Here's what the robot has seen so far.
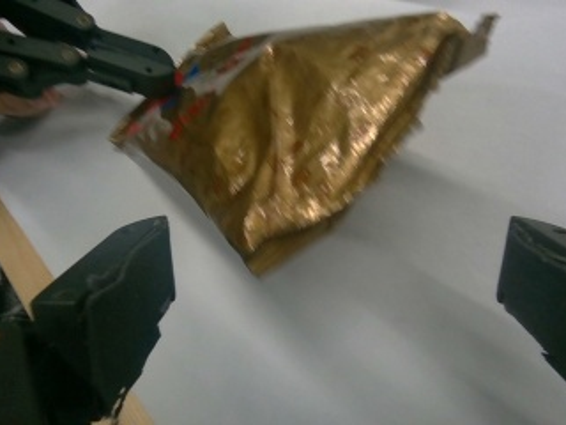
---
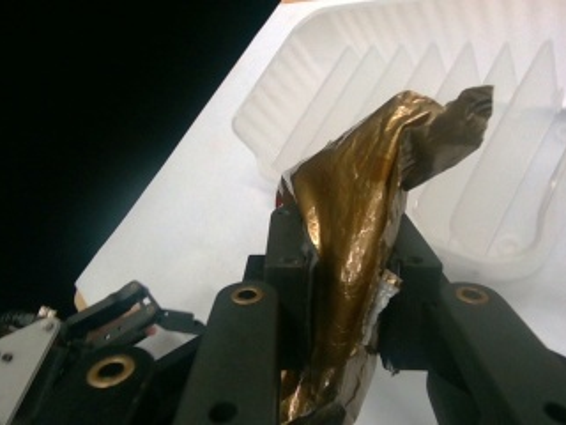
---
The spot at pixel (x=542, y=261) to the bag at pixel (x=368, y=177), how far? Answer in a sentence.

The distance is about 18.2cm.

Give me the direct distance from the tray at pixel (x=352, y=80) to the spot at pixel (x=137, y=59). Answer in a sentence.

That's roughly 35.4cm.

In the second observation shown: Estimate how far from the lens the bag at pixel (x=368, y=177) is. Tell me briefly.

Depth: 8.1cm.

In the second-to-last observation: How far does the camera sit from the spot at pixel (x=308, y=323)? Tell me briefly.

14.8cm or so.

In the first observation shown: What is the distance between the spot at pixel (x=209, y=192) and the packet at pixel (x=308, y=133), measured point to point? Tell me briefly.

Roughly 3.9cm in a straight line.

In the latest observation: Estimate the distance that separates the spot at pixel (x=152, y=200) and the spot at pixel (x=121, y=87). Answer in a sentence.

The distance is about 16.2cm.

